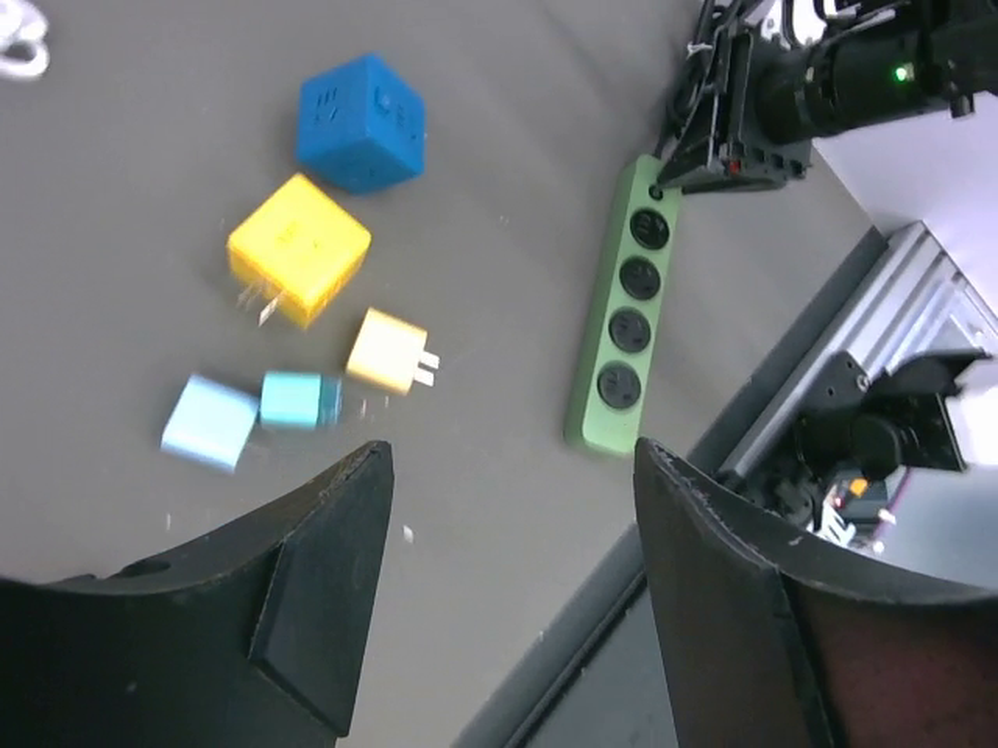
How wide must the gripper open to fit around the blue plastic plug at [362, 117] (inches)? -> 3.2 inches
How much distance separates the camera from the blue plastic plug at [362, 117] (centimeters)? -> 36.3 centimeters
